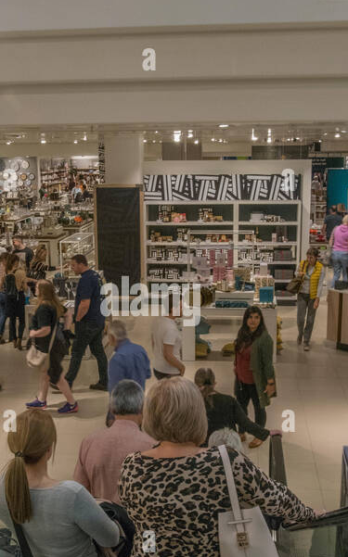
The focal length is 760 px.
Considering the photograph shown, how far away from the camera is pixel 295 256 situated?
15.5 meters

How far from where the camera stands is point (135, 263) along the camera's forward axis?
580 inches

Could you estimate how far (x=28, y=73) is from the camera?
5.63 meters

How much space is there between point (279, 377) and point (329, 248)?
819cm

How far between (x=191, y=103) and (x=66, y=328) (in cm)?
497

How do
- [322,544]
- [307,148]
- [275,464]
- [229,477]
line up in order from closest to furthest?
[229,477]
[322,544]
[275,464]
[307,148]

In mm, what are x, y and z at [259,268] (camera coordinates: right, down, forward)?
(1666, -177, 14965)

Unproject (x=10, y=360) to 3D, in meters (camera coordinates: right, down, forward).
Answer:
(-2.54, 1.29, 11.59)

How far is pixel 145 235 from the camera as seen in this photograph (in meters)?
15.6

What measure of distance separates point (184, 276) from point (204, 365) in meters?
4.38

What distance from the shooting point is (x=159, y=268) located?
620 inches

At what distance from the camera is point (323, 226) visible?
24262 millimetres

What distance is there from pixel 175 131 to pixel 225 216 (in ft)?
16.4

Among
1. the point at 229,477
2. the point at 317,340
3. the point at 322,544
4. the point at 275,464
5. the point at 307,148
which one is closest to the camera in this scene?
the point at 229,477

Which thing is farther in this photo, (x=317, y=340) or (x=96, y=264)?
(x=96, y=264)

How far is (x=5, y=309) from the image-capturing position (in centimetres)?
1235

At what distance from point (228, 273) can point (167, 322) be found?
7.15 m

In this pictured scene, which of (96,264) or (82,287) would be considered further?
(96,264)

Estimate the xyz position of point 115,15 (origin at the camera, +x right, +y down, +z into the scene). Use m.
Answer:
(-0.41, -1.79, 5.34)

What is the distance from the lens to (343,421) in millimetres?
8783

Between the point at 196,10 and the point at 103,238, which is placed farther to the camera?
the point at 103,238

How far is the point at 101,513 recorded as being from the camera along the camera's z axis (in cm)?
256

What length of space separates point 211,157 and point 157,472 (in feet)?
78.7
